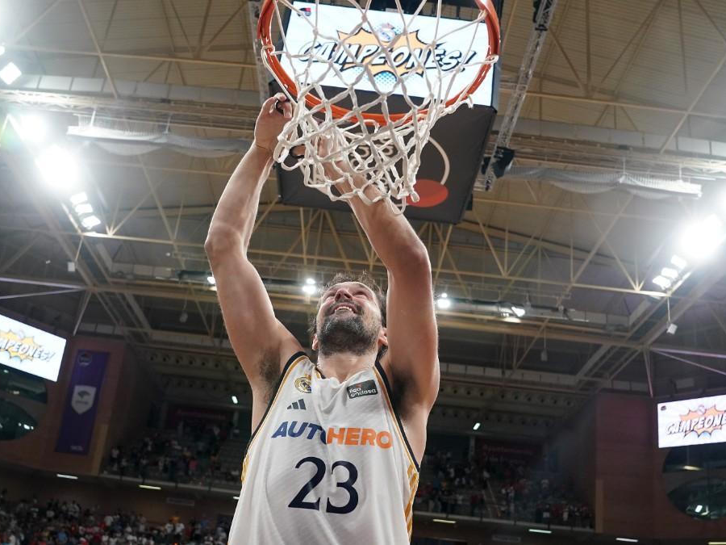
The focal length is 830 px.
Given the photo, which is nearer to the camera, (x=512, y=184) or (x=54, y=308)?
(x=512, y=184)

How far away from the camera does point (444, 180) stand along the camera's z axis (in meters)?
9.32

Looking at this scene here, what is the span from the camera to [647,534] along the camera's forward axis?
24.2 meters

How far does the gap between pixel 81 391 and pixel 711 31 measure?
20.0m

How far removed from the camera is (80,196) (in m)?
16.2

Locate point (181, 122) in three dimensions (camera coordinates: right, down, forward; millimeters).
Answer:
(-3033, -2512, 13889)

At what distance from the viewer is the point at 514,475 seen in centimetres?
3013

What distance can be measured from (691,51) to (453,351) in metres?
16.1

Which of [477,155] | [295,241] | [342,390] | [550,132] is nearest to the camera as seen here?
[342,390]

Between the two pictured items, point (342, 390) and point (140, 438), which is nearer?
point (342, 390)

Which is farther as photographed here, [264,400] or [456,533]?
[456,533]

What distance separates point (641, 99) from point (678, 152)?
6.29 ft

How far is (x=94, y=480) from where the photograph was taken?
2557 centimetres

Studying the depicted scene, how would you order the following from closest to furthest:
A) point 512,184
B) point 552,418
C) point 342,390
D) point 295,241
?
point 342,390 → point 512,184 → point 295,241 → point 552,418

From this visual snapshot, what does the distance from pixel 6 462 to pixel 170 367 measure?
7.37 meters

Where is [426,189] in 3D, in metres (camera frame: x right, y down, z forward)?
(0.72, -0.94, 9.48)

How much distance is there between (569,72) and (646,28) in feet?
6.00

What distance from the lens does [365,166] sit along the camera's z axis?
2.93 metres

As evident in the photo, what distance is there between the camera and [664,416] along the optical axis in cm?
2468

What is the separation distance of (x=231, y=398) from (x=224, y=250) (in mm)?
29443

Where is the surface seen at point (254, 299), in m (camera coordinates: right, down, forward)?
(-0.32, 0.08, 2.43)

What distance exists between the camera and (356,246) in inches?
894

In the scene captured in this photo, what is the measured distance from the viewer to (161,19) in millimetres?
14203
